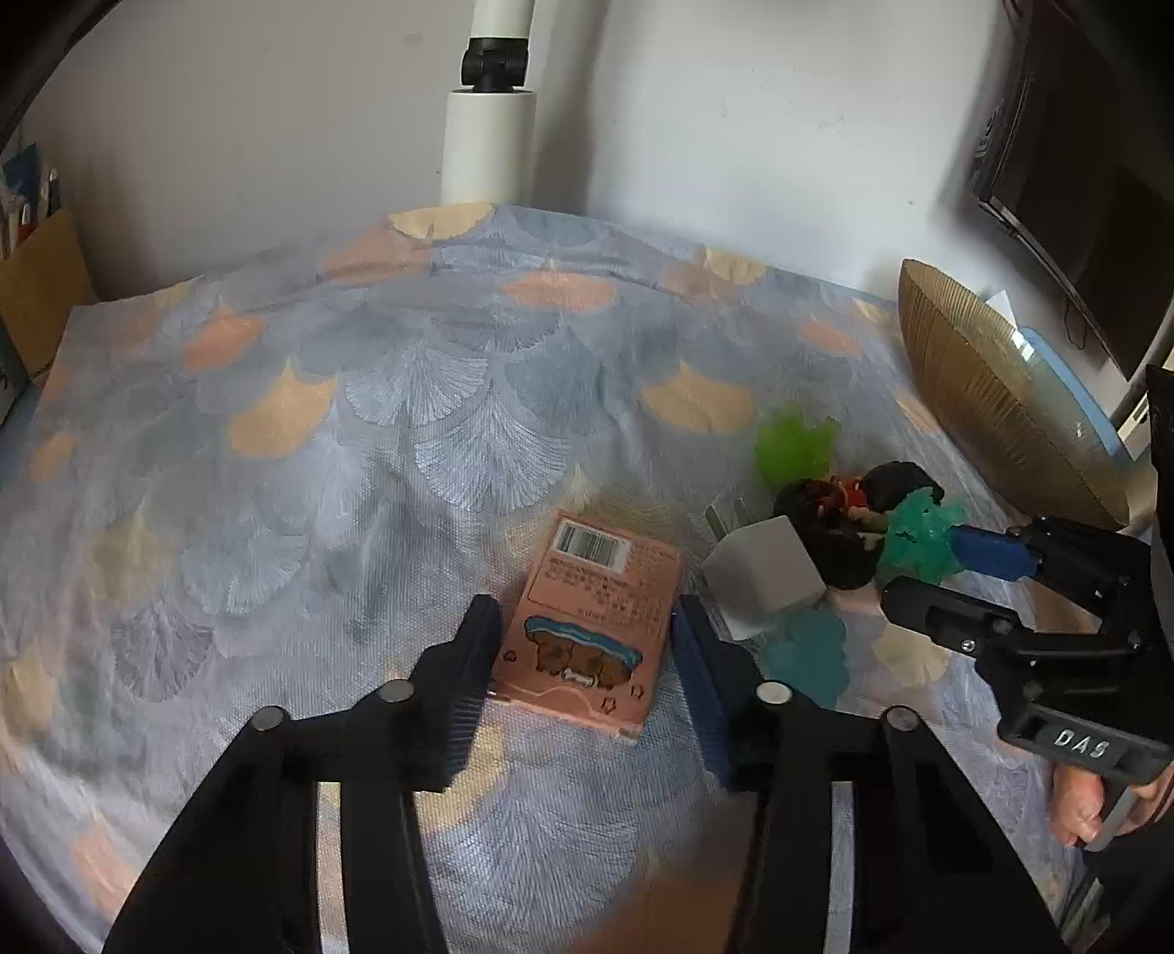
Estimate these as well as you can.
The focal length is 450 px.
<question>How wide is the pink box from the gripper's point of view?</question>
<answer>4.0 cm</answer>
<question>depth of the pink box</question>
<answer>Roughly 11.0 cm.</answer>
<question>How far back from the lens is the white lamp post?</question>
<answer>It's 16.5 cm away.</answer>
